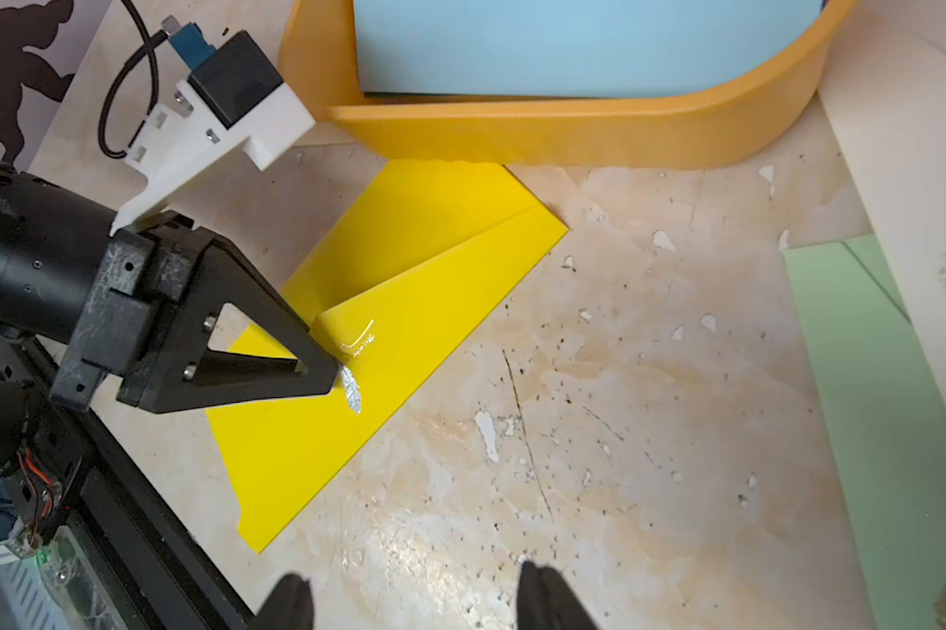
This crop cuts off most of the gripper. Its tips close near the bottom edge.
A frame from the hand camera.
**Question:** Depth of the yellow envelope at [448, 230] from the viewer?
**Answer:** 28.9 cm

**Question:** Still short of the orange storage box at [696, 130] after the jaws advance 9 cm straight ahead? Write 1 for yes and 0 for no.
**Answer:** 1

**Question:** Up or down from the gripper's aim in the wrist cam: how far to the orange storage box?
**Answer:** 4.7 cm up

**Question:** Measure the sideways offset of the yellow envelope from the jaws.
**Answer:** 1.5 cm right

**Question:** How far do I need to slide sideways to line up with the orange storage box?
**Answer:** 9.3 cm right

